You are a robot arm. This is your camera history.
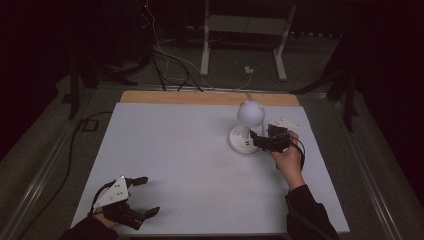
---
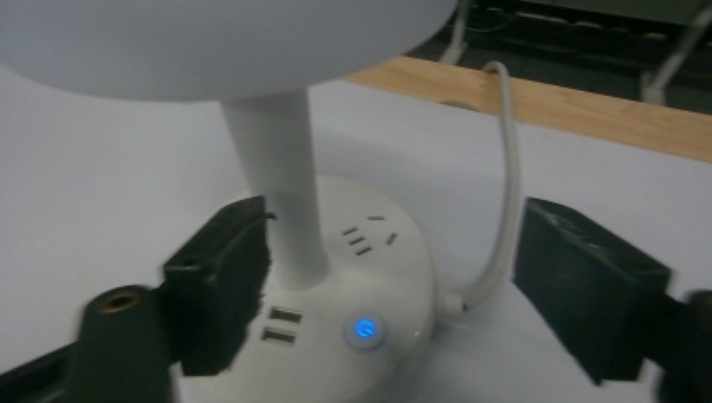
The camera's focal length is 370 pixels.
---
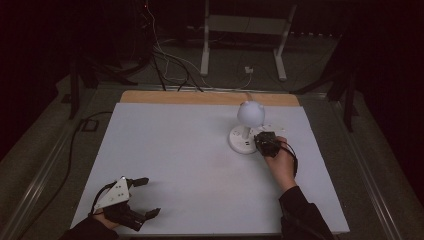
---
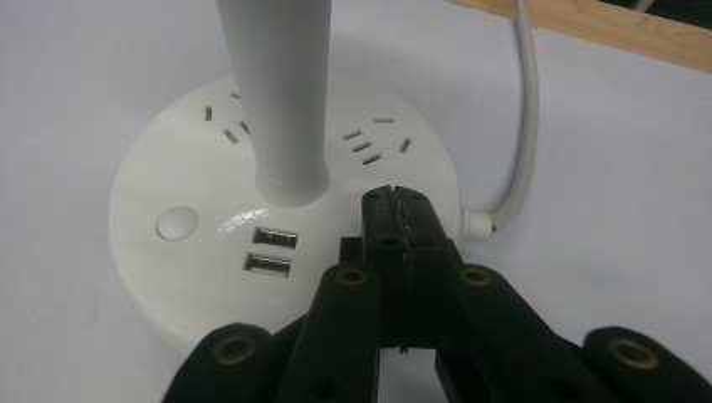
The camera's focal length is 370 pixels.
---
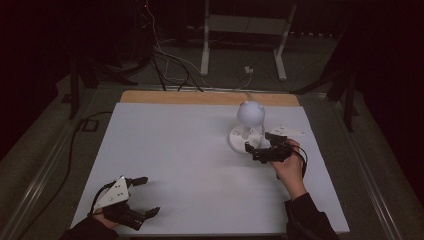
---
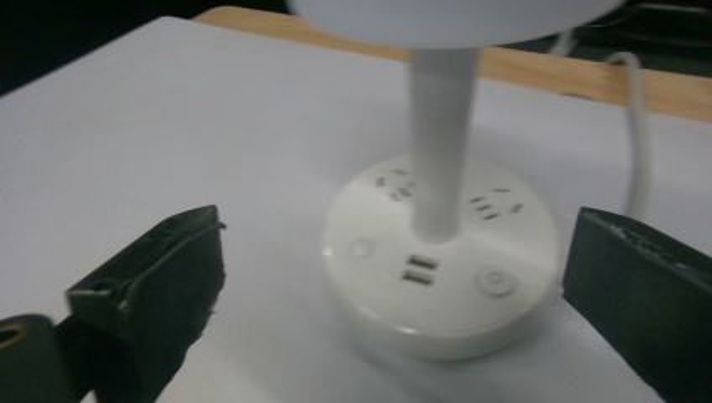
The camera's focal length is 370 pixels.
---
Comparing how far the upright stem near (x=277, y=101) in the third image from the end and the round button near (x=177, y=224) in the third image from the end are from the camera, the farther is the round button.
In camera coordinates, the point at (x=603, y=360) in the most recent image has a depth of 161 mm.
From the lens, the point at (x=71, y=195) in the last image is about 283 mm away.
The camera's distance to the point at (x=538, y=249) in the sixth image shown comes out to 168 mm.
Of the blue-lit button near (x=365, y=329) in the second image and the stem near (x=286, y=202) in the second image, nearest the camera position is the stem.
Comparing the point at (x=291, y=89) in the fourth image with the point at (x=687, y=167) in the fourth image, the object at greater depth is the point at (x=687, y=167) in the fourth image.
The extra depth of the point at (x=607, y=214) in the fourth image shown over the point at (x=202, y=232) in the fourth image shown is 56 mm.
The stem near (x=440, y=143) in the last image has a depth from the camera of 135 mm.
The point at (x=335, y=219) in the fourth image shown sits 116 mm from the camera.
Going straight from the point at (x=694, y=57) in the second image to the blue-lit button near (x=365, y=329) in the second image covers 1903 mm.
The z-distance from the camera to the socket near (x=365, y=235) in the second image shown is 172 mm.
